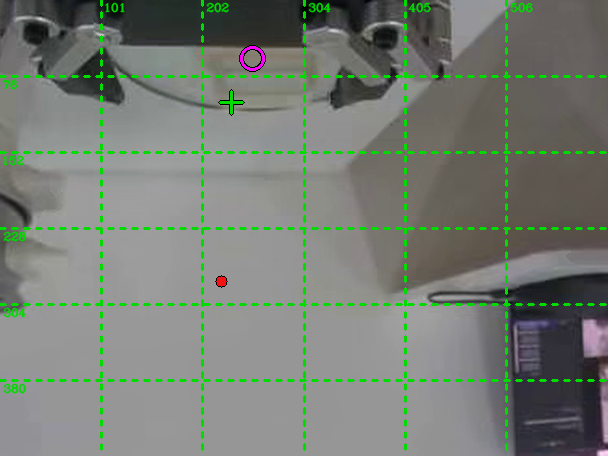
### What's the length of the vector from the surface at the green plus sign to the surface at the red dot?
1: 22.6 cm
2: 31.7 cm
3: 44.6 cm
2

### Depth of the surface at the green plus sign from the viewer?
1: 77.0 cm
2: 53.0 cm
2

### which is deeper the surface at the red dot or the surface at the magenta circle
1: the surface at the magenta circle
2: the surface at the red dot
2

